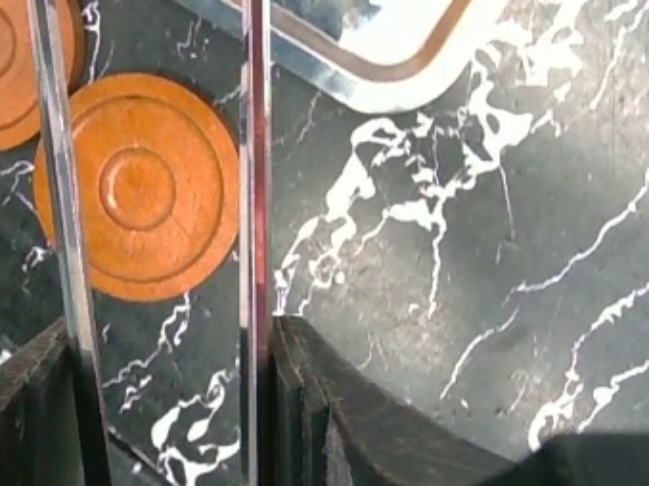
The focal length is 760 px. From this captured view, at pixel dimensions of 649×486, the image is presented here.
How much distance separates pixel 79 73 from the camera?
35.3 cm

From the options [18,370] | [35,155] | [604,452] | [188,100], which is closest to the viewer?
[604,452]

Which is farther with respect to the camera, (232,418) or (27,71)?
(232,418)

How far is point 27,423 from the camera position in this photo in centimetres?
9.2

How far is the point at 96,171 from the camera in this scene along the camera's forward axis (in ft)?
1.168

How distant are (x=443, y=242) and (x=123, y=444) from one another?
19.9cm

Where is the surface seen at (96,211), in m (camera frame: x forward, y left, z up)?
(0.360, 0.112, 0.016)

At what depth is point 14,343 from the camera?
1.282ft

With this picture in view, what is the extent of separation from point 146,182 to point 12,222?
0.084 meters

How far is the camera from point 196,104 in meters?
0.338

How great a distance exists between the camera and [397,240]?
345 mm

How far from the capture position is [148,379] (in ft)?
1.249

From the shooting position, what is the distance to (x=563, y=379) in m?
0.343

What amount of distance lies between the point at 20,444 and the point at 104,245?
11.18 inches

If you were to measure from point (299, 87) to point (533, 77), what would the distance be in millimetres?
98

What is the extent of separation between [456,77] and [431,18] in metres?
0.027

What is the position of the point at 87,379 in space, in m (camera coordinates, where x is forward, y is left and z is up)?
(0.127, 0.041, -0.024)

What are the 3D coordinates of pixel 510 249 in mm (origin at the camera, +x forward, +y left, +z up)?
(337, -78, -3)

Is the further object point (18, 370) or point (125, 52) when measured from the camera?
point (125, 52)

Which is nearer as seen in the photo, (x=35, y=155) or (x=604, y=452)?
(x=604, y=452)

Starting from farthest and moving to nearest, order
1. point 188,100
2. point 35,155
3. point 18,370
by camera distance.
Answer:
point 35,155
point 188,100
point 18,370

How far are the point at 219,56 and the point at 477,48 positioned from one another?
113mm

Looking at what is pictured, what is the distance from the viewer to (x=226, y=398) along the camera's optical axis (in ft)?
1.228
